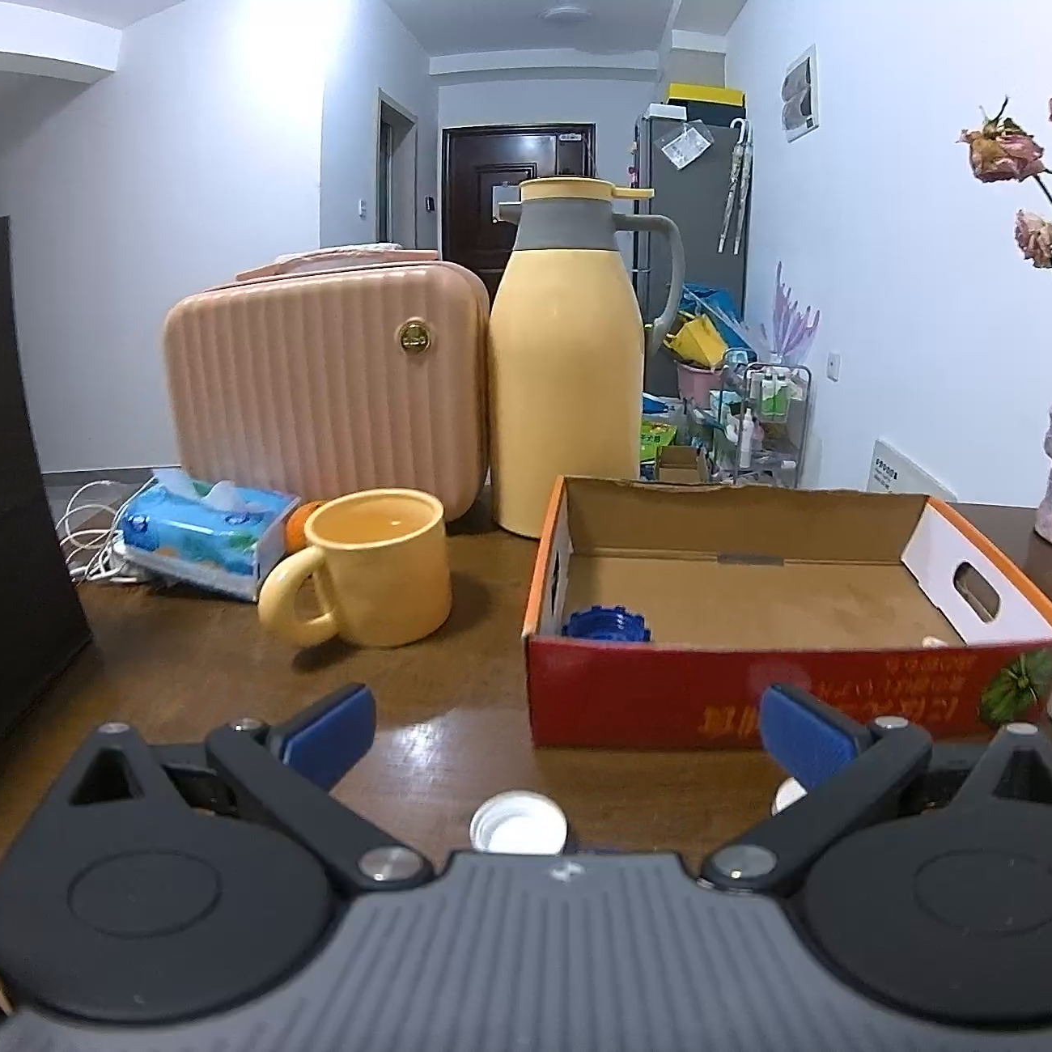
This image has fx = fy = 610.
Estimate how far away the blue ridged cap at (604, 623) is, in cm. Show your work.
Actual size ≈ 5.0 cm
Opposite edges: (567, 622), (646, 625)
Apparent size = √((646 − 567)² + (625 − 622)²) = 79 px
Depth = focal length × actual size ÷ apparent size = 610 × 5.0 ÷ 79 = 38.6 cm
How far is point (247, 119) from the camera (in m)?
2.015
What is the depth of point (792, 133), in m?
1.896
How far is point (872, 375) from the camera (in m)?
1.529
